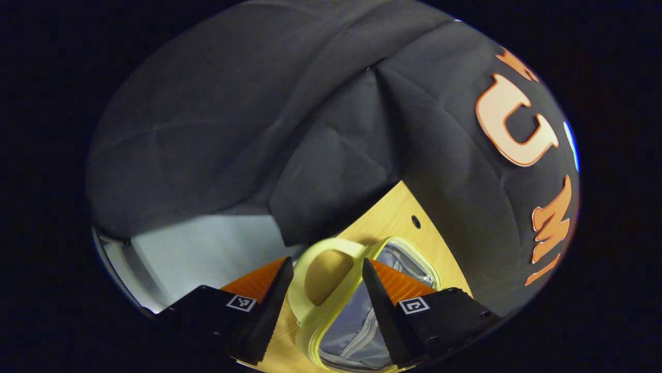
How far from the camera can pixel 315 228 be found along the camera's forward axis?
1.005 meters

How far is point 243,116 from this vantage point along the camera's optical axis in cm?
47.3

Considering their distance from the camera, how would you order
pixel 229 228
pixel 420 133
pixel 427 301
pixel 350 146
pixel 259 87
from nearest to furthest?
pixel 427 301, pixel 259 87, pixel 420 133, pixel 350 146, pixel 229 228

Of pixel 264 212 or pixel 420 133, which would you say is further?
pixel 264 212

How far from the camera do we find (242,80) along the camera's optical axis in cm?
32.8

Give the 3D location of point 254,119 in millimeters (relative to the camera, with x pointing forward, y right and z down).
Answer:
(522, -287, -295)

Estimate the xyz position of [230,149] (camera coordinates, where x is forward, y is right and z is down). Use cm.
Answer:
(57.6, -41.5, -18.8)

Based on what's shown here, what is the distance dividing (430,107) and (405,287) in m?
0.671

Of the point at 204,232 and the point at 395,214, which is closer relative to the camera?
the point at 395,214

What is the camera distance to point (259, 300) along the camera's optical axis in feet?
0.217

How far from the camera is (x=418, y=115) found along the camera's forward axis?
52.5cm

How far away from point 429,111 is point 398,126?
0.509 ft

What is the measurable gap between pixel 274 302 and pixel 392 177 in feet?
2.405

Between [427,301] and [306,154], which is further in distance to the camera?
[306,154]

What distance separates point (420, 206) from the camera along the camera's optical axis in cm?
65.4

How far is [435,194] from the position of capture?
1.993ft

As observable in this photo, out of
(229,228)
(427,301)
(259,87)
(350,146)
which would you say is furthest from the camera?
(229,228)

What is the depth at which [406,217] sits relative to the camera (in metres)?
0.535

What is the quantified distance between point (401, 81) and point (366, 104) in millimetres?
204

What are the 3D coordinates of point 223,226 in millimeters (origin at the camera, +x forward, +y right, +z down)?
(930, -733, 287)

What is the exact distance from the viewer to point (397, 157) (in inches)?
26.13

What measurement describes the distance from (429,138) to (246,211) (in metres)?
1.178

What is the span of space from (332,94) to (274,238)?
1076 millimetres
